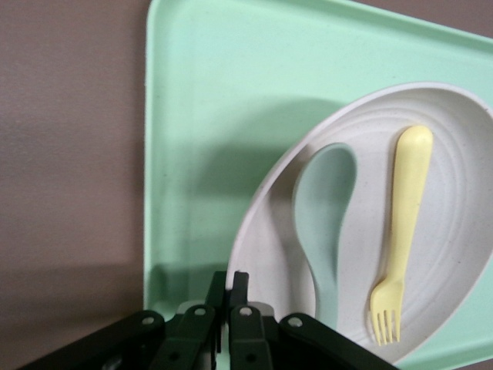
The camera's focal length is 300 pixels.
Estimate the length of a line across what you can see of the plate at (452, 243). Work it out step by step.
Real size ≈ 14.9 cm
Edges: (339, 310), (426, 81)
Size in pixels = √((426 − 339)² + (310 − 81)²) = 245 px
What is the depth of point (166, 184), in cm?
16.0
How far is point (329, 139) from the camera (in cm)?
16.1
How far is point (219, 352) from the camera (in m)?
0.132
